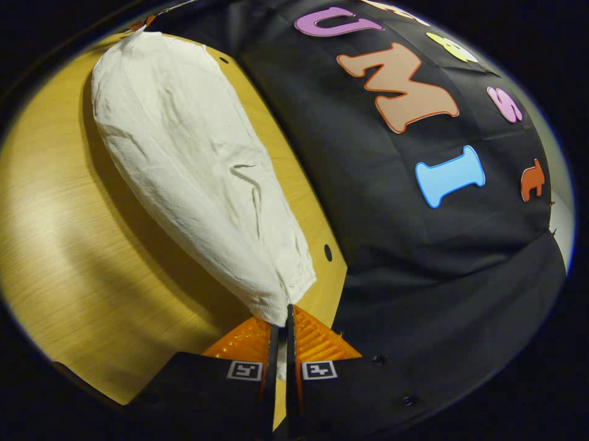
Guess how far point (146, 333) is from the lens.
97 mm.
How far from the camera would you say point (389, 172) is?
575 mm.
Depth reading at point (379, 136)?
550 mm.
